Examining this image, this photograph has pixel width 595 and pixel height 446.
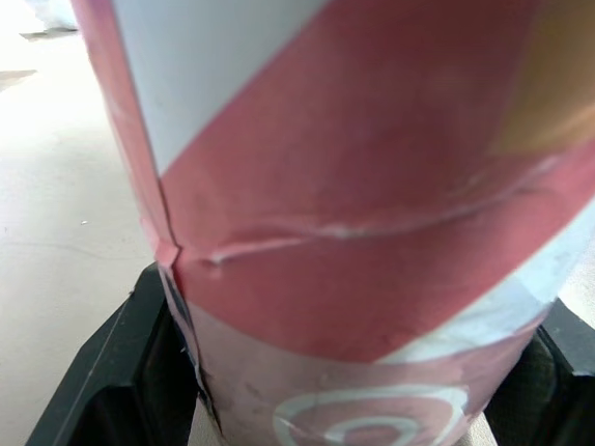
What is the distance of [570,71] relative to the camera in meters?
0.039

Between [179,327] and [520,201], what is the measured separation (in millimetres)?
51

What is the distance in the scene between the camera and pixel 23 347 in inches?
4.08

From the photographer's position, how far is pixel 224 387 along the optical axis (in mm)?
62

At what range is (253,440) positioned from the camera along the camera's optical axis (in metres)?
0.066

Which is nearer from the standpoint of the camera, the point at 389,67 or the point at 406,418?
the point at 389,67

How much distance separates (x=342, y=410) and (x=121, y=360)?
0.110 feet

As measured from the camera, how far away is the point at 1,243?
0.131 metres

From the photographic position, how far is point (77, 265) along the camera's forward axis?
124 millimetres

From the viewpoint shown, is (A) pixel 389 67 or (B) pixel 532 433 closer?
(A) pixel 389 67

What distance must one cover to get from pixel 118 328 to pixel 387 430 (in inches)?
1.76

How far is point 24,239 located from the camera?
132 millimetres

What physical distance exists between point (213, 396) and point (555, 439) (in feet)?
0.178

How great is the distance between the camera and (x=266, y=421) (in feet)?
0.201

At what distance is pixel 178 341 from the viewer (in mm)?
70

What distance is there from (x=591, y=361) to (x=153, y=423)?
0.218 ft

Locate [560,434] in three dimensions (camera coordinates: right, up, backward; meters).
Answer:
(0.040, -0.032, -0.062)

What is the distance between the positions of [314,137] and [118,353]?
0.047m

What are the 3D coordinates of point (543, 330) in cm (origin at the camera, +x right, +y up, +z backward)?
(3.9, -1.7, -6.4)

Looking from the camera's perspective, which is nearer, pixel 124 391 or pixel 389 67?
pixel 389 67

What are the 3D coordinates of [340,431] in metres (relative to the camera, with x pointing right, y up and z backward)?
(0.006, -0.030, -0.059)
